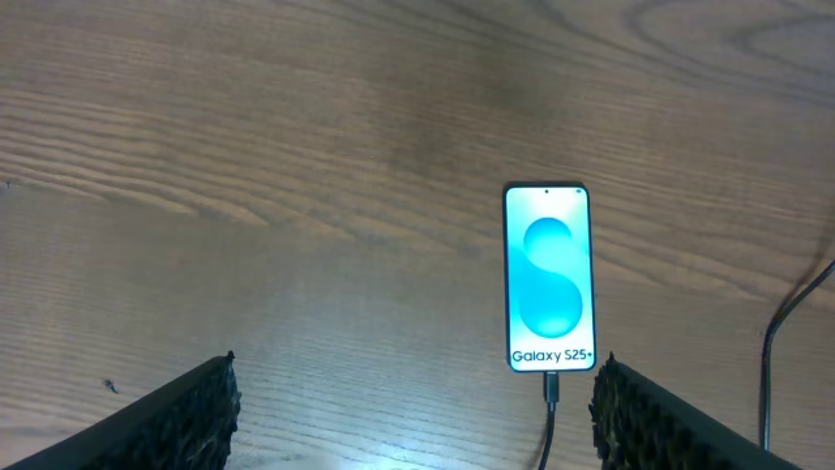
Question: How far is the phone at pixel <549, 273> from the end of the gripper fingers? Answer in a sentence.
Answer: The Euclidean distance from the gripper fingertips to the phone at pixel <549, 273> is 28.8 cm.

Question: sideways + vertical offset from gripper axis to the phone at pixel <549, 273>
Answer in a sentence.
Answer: The in-plane displacement from the gripper axis to the phone at pixel <549, 273> amounts to 11.0 cm right and 11.6 cm down.

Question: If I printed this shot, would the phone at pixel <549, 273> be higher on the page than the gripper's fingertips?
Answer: Yes.

